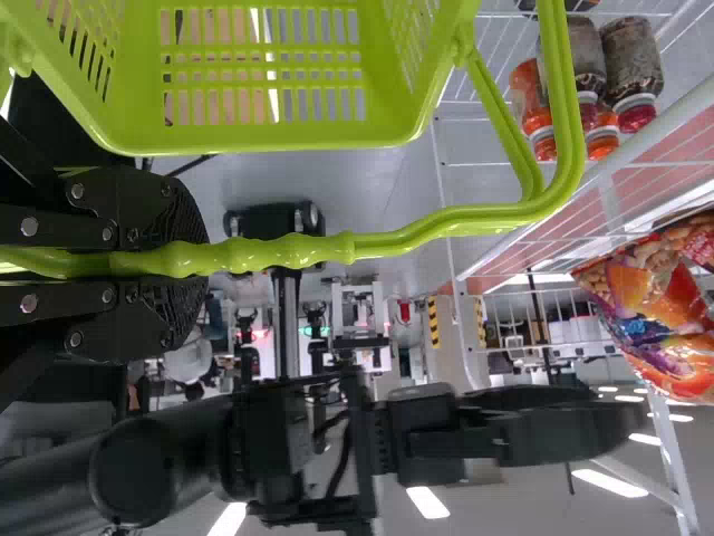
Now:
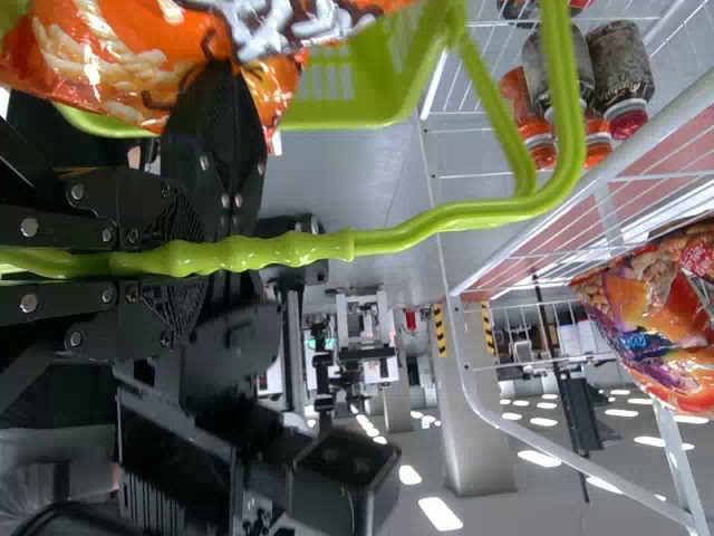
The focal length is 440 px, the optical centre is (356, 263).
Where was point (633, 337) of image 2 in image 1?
[632, 324]
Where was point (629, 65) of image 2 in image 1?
[640, 60]
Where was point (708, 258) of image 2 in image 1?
[710, 247]
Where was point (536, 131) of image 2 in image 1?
[545, 122]
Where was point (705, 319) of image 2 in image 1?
[702, 308]
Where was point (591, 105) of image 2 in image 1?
[602, 98]
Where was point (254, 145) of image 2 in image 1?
moved
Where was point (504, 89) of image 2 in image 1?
[516, 80]
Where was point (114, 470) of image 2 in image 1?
hidden
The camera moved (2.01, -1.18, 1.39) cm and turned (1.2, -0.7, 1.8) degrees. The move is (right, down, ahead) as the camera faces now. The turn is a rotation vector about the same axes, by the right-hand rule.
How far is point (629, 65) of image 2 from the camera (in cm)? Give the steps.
In image 1: (640, 60)
Lens distortion: small
With the camera's turn undone = (640, 60) rotated by (-1.2, 0.7, -1.8) degrees = (639, 61)
Shift in x = 639 - 629 = 10 px
Pixels from centre = 639 - 356 = 283 px
Depth = (focal length * move right - pixels from centre * move ahead) / shift = (440 * 2.01 - 283 * 1.39) / 10 = (884.4 - 393.37) / 10 = 491.03 / 10 = 49.1 cm
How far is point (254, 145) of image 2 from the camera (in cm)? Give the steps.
In image 1: it moved, so can't triangulate
Estimated depth: about 23.2 cm
